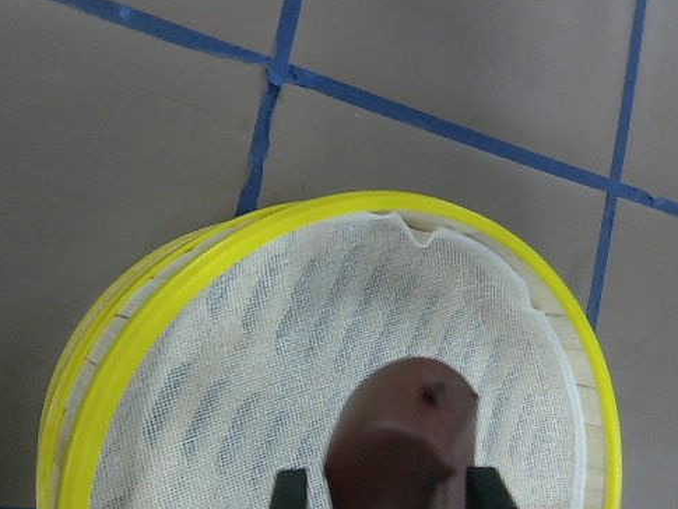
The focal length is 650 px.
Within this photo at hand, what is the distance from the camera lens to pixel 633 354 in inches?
17.35

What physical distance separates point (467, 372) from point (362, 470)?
5.14 inches

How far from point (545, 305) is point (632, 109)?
0.242m

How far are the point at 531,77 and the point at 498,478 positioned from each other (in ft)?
1.054

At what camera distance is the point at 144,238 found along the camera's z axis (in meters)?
0.313

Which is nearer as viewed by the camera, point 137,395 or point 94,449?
point 94,449

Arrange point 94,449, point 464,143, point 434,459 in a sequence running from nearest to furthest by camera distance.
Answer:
point 434,459
point 94,449
point 464,143

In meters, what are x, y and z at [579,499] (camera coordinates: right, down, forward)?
(0.103, 0.106, 0.275)

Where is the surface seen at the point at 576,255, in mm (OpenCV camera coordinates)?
(155, 1, 423)

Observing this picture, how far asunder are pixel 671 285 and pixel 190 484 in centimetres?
37.2

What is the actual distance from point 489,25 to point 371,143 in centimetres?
11.3

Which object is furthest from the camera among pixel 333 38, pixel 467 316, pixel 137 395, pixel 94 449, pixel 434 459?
pixel 333 38

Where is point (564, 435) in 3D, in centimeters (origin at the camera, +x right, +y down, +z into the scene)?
(9.9, 8.0, 28.3)

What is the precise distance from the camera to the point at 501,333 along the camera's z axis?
28.9cm

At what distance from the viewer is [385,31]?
370 millimetres

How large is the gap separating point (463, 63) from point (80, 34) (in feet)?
0.699

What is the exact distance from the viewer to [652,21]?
456 millimetres

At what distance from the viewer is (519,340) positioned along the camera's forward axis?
0.289 meters

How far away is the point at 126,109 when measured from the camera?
0.311 metres

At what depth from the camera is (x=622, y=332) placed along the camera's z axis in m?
0.437

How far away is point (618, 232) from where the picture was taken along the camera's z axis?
0.438 metres

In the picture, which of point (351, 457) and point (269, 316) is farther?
point (269, 316)

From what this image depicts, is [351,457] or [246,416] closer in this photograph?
[351,457]
